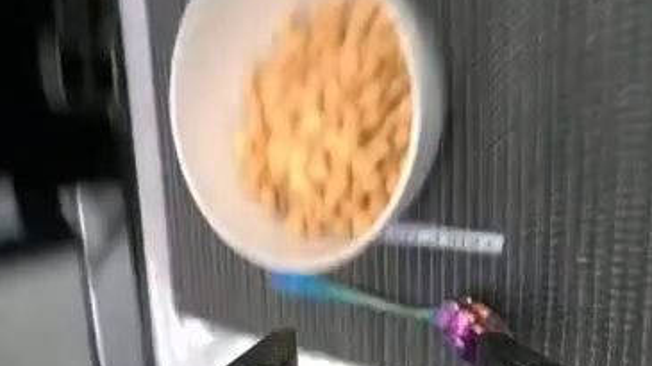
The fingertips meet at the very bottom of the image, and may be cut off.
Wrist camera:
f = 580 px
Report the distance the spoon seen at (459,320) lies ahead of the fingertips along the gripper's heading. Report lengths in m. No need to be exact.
It's 0.18 m.
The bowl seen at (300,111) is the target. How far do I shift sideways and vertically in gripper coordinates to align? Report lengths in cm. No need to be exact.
The in-plane displacement from the gripper axis to the bowl seen at (300,111) amounts to 3 cm to the left and 2 cm up.
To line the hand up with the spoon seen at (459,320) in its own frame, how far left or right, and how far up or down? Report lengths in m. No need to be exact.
It's 0.06 m to the right and 0.09 m down.
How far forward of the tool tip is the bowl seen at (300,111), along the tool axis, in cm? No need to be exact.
About 23 cm, forward only.
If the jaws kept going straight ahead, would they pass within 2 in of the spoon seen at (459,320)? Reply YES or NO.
NO
